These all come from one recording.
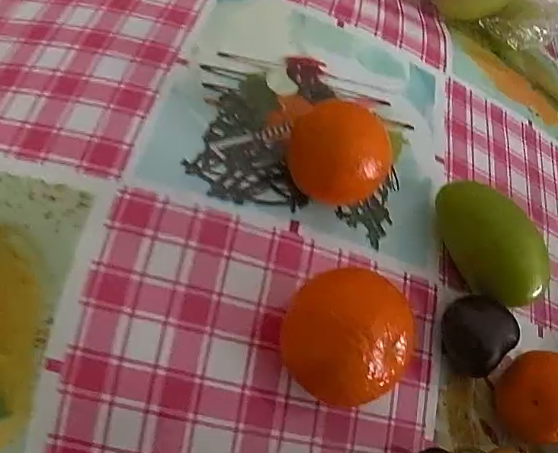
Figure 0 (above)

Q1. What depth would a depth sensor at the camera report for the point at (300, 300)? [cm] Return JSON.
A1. {"estimate_cm": 12.8}

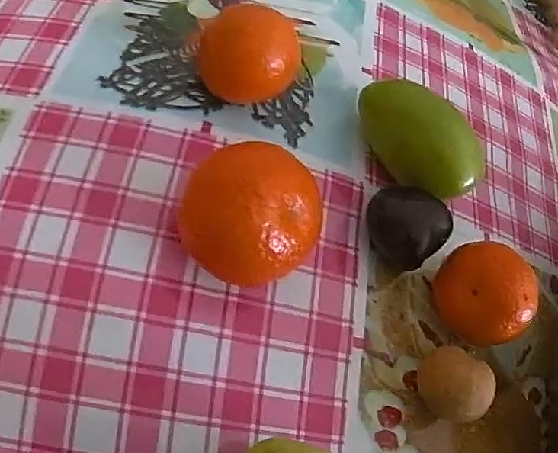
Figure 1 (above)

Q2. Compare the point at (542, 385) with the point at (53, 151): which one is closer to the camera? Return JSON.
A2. {"estimate": "point at (53, 151)"}

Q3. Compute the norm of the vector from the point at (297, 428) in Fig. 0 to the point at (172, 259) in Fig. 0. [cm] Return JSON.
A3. {"estimate_cm": 6.7}

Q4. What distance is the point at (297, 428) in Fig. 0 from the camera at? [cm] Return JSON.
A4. {"estimate_cm": 13.6}

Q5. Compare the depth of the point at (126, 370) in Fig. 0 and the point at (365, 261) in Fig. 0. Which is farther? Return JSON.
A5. {"estimate": "point at (365, 261) in Fig. 0"}

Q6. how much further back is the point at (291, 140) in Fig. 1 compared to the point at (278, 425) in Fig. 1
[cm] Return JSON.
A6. {"estimate_cm": 4.6}

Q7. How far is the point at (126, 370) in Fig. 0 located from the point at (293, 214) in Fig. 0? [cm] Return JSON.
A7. {"estimate_cm": 8.0}

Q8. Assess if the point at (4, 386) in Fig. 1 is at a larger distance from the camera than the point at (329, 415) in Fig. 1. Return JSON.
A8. {"estimate": false}

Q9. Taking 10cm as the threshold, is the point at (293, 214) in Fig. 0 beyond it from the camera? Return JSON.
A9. {"estimate": true}

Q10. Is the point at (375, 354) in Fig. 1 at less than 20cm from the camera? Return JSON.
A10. {"estimate": true}

